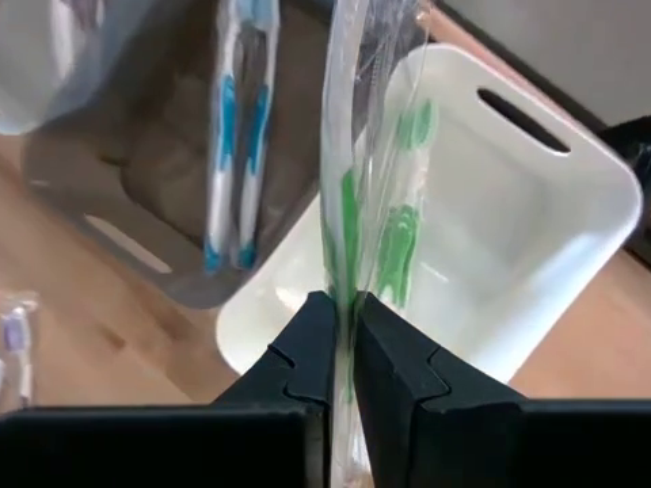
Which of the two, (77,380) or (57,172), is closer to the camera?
(57,172)

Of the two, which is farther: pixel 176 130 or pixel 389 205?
pixel 176 130

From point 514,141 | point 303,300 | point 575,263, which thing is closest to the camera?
point 575,263

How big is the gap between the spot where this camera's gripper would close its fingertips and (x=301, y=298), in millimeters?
192

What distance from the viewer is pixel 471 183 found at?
0.287 m

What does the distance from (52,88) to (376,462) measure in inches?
12.51

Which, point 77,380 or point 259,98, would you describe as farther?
point 77,380

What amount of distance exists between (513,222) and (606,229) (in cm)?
6.5

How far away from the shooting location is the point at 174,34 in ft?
0.901

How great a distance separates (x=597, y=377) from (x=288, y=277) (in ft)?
0.704

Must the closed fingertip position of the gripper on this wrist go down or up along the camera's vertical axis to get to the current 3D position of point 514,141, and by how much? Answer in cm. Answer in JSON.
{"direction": "up", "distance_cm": 7.5}

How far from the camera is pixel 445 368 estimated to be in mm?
69

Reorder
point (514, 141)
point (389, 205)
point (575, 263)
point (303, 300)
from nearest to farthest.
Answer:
point (575, 263) → point (514, 141) → point (389, 205) → point (303, 300)

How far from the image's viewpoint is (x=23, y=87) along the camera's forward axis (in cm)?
29.0

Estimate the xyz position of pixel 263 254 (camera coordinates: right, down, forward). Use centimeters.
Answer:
(-4.2, 0.7, 29.3)

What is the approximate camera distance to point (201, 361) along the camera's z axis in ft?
1.020

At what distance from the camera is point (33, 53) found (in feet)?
0.954

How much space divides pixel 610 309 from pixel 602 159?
0.125m

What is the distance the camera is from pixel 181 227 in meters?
0.303

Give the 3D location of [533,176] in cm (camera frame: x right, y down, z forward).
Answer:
(12.4, -4.0, 26.8)

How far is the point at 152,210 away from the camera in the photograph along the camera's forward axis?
30.4 centimetres

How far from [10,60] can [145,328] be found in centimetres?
20.8

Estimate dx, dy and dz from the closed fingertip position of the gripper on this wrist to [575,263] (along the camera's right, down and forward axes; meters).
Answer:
(0.122, -0.007, 0.121)

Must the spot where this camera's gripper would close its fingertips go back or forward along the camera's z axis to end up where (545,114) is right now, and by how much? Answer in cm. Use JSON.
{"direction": "forward", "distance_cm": 10.6}

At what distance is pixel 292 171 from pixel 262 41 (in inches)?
3.28

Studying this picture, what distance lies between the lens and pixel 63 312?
1.031 ft

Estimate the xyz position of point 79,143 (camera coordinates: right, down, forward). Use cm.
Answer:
(-15.2, -6.2, 26.3)
